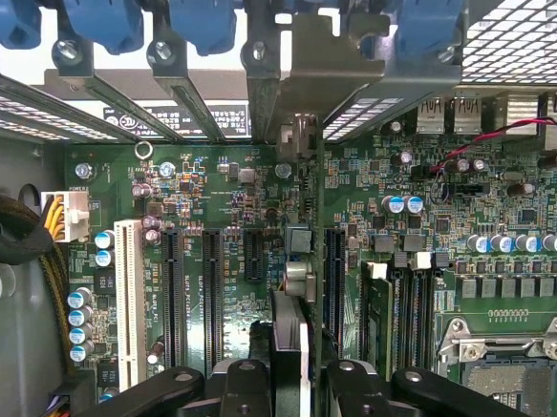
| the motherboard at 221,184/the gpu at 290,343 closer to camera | gpu |
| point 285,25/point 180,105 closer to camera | point 285,25 |
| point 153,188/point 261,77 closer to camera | point 261,77 |
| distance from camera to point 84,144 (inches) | 7 |
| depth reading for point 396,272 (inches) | 7 |
